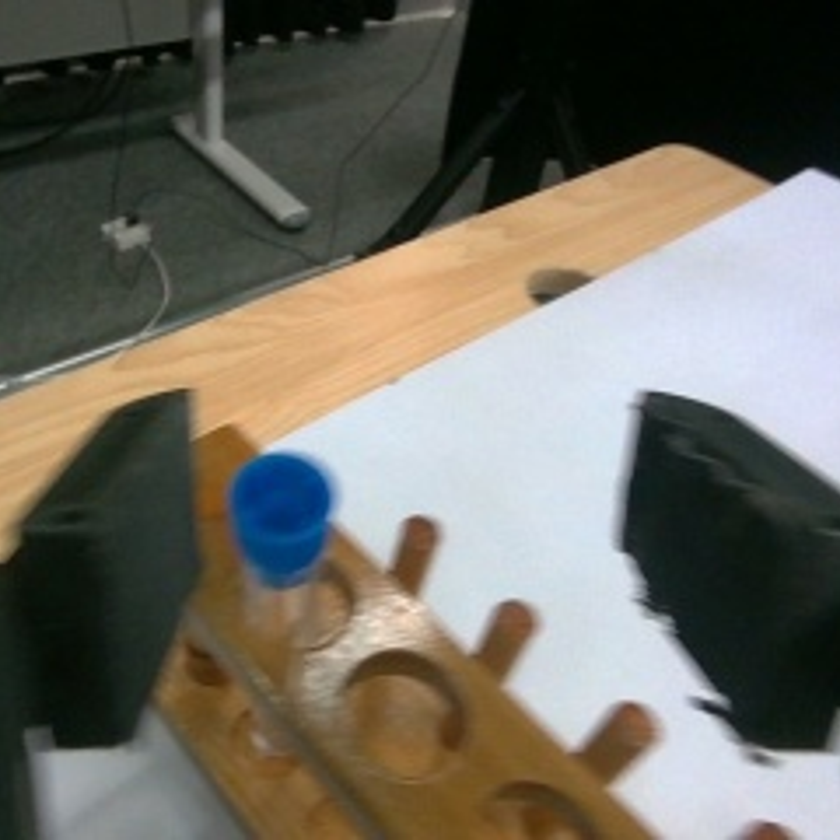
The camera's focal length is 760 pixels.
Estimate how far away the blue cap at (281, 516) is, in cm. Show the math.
Actual span ≈ 2.2 cm
Opposite edges: (281, 453), (281, 586)
Apparent span = 586 - 453 = 133 px
Distance from the camera = focal length × actual span / apparent span = 760 × 2.2 / 133 = 12.6 cm
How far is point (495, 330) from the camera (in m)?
0.389
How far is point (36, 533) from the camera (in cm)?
6.9
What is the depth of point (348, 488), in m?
0.278
